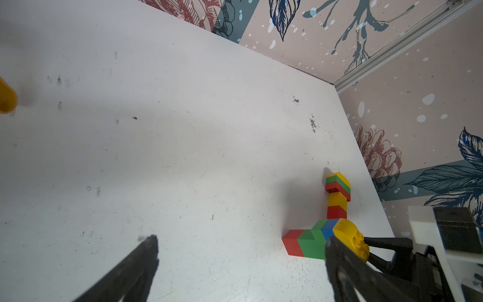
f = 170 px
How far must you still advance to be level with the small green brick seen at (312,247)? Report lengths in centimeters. Something like 12 cm.
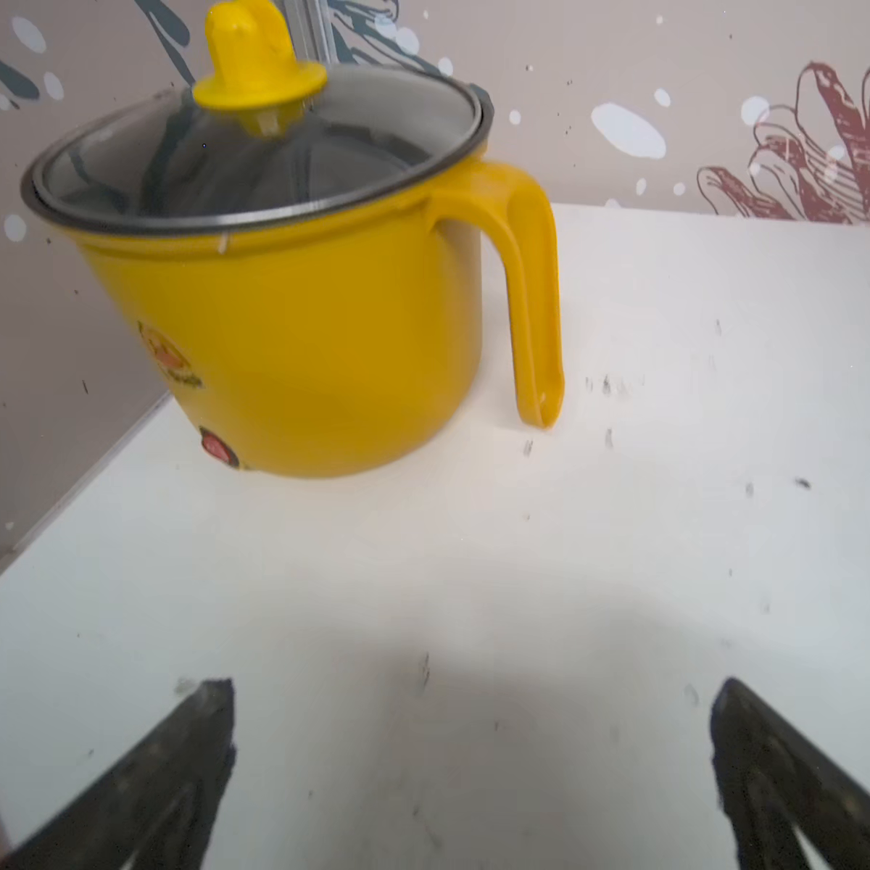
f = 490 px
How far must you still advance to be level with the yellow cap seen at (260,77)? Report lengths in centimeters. Something like 14 cm.
